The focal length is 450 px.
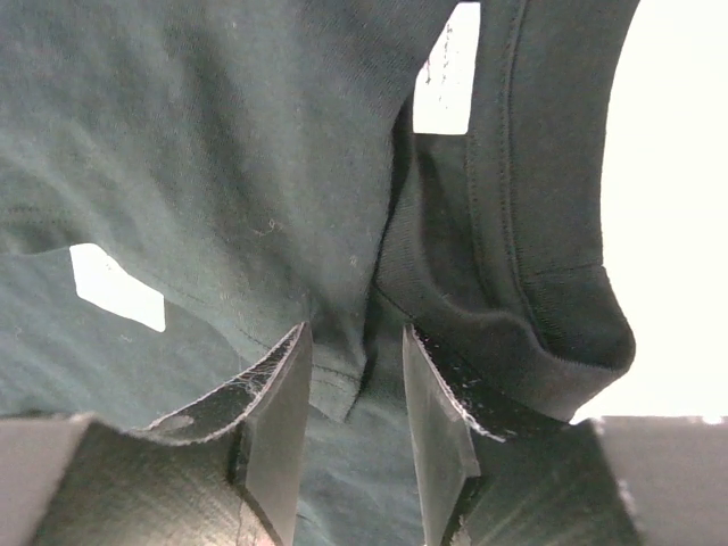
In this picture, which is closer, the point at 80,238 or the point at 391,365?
the point at 391,365

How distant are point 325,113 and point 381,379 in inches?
3.56

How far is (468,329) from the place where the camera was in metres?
0.138

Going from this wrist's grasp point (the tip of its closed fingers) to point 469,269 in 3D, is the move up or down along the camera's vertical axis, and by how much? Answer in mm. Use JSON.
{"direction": "up", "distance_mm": 22}

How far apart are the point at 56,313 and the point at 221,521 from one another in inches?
8.41

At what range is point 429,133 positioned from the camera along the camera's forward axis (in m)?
0.124

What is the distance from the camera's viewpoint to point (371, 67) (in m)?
0.114

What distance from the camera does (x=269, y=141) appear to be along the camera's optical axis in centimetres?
13.6

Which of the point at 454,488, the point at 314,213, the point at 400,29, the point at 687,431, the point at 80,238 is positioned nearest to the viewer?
the point at 687,431

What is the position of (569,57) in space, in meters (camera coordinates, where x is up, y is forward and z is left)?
(0.051, 0.105, -0.049)

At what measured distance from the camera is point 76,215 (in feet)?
0.598

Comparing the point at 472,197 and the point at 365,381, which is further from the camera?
the point at 365,381

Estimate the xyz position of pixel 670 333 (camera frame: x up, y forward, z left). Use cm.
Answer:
(-1.7, 12.4, -8.7)

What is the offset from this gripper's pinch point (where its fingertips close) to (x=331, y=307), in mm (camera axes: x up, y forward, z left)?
(9, 2, 8)

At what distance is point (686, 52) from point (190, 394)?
0.725 feet

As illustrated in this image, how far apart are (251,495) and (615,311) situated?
10.8cm

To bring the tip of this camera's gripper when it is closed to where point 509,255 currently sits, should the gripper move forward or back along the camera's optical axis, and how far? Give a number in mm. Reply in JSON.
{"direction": "back", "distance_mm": 20}

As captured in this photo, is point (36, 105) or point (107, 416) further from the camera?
point (107, 416)

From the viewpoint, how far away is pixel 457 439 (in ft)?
0.215

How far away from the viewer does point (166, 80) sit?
5.37 inches

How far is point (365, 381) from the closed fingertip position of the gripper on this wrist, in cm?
2.2

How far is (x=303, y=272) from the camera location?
150 mm

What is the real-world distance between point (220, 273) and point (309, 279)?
1.31 inches

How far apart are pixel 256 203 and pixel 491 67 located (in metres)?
0.081

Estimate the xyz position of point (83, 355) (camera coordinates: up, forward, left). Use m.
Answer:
(-0.043, 0.233, 0.147)

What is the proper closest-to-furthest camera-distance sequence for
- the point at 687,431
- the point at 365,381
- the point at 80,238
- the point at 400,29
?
the point at 687,431 < the point at 400,29 < the point at 365,381 < the point at 80,238

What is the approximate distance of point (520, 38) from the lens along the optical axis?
0.351ft
